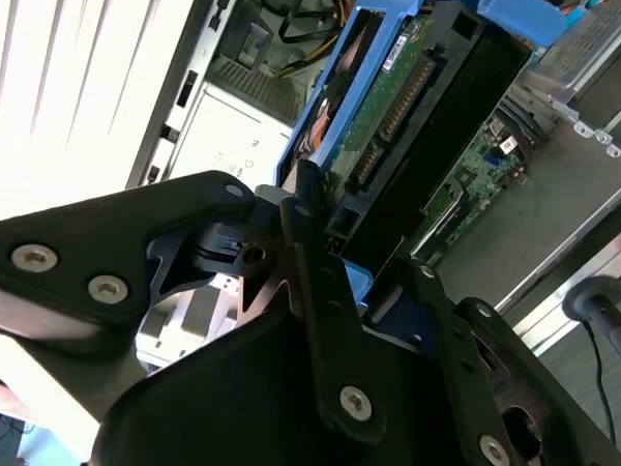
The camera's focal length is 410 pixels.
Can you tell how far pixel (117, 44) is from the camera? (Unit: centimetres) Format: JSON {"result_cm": 41.6}
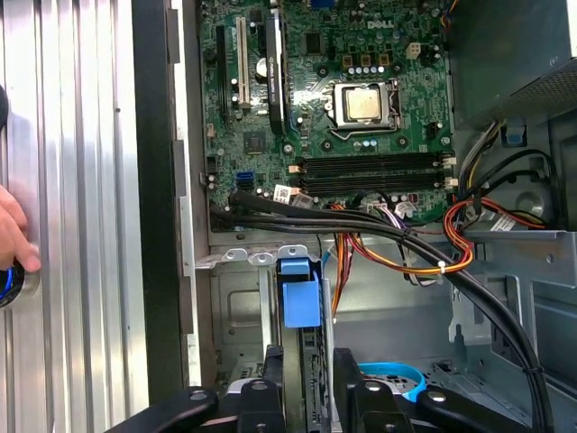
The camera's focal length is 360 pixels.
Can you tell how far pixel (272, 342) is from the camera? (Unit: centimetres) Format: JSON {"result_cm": 21.0}
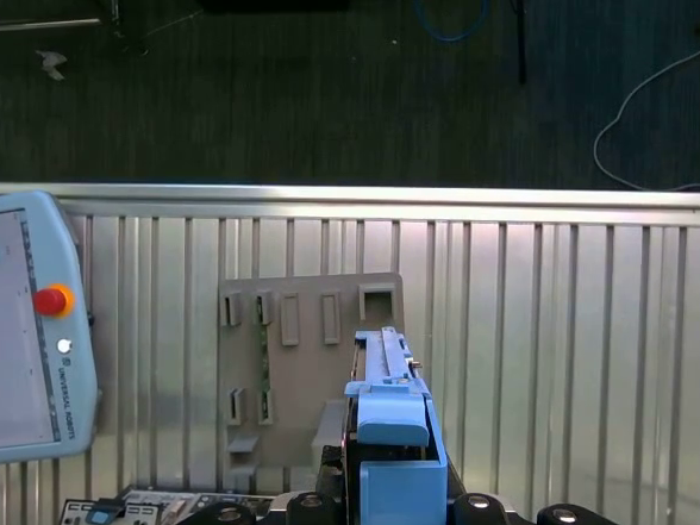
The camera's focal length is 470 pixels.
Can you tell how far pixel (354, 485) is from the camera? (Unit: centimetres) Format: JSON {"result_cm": 11.6}
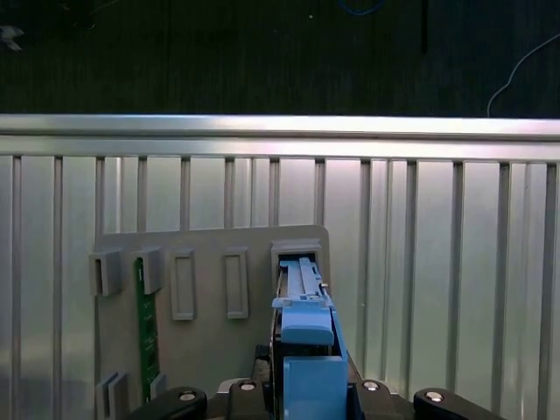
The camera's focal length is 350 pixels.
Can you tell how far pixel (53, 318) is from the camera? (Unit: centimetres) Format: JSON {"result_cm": 31.6}
